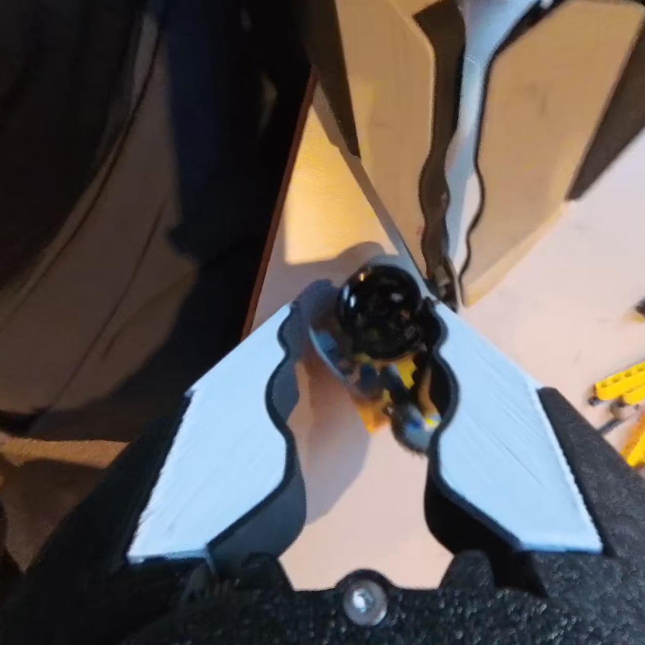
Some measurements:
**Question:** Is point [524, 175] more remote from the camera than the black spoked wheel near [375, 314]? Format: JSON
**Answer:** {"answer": false}

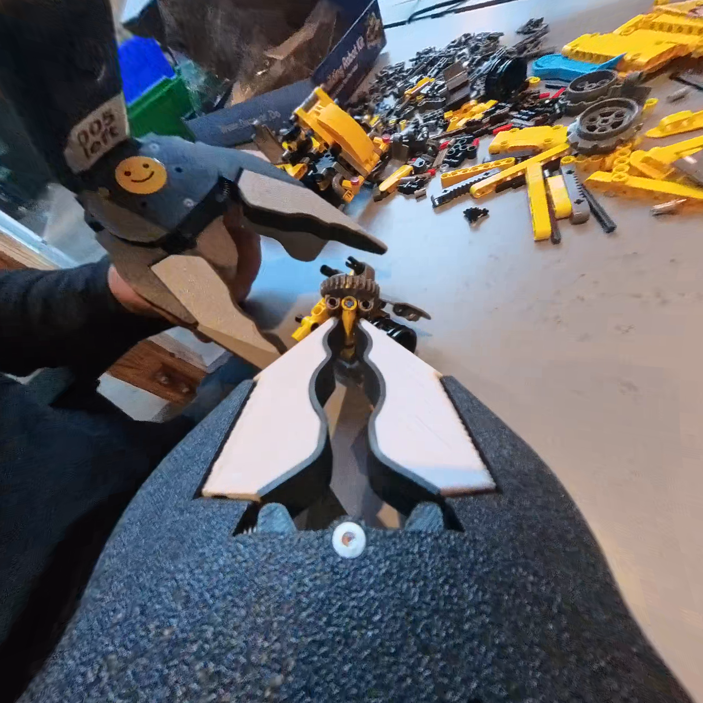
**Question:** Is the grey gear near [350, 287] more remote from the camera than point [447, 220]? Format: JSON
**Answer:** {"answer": false}

